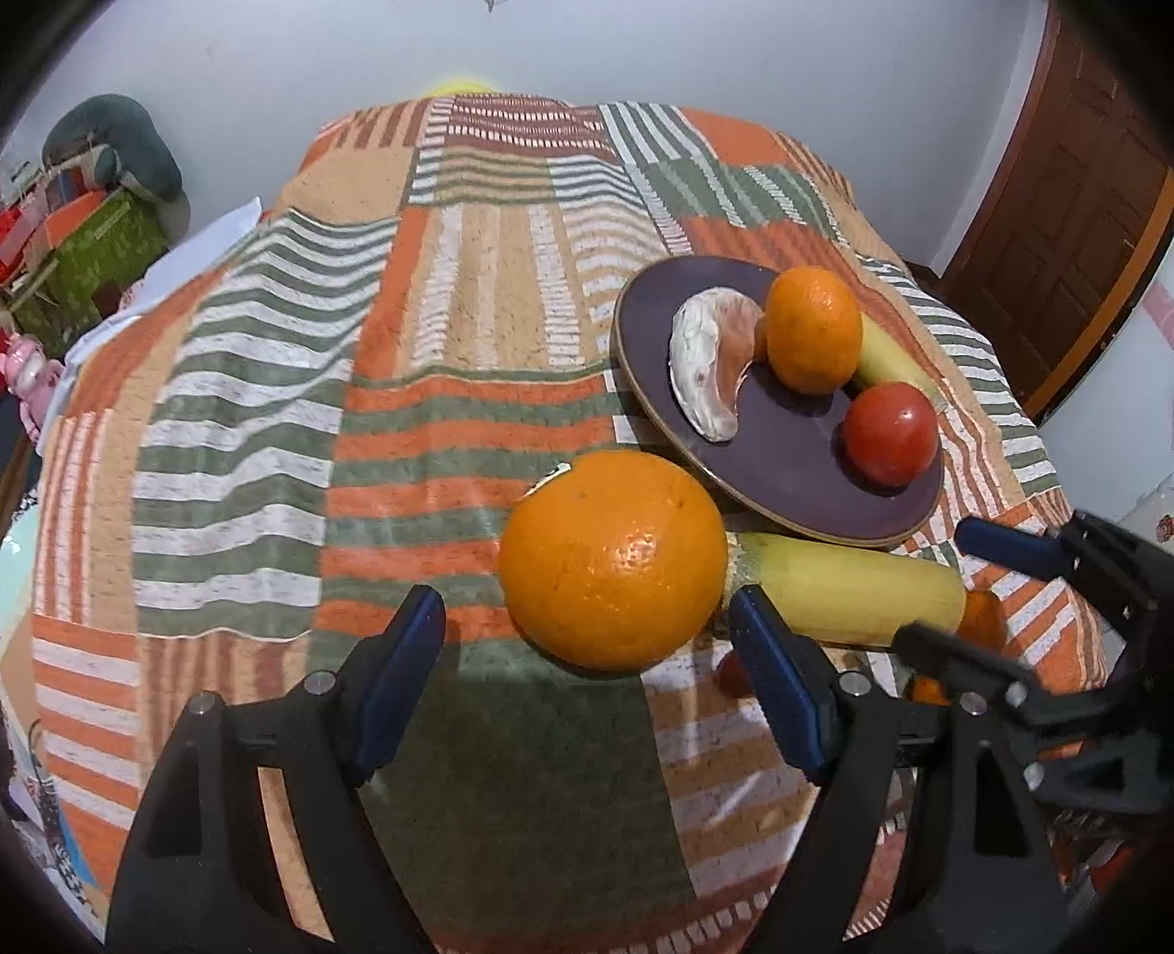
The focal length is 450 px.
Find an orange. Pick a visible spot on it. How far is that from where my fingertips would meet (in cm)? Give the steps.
Where the fingertips would meet: pixel (588, 591), depth: about 13.1 cm
Orange: pixel (613, 555), depth: about 10.8 cm
Ahead = object depth - fingertip depth = 10.8 - 13.1 = -2.3 cm
Right of the fingertips: about 0.6 cm
Down from the fingertips: about -1.5 cm
Distance = sqrt(ahead^2 + right^2 + down^2) = sqrt((-2.3)^2 + 0.6^2 + (-1.5)^2) = 2.8 cm
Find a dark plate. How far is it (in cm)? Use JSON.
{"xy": [780, 465], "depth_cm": 18.5}
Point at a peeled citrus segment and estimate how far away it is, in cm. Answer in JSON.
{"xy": [719, 332], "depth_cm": 19.2}
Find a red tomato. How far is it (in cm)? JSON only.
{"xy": [890, 425], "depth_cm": 16.3}
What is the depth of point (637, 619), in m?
0.109
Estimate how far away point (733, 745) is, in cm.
12.3
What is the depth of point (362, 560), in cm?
14.4
